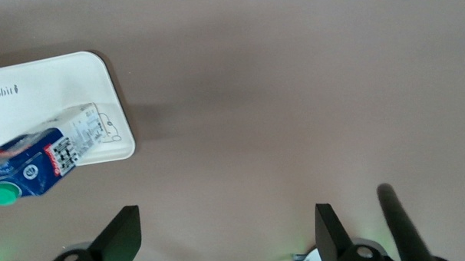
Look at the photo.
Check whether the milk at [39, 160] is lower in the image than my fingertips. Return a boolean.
false
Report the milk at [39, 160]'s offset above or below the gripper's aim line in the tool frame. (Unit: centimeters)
down by 4.9 cm
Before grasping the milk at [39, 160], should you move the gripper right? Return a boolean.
false
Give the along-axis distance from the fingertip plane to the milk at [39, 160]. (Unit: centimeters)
23.6 cm
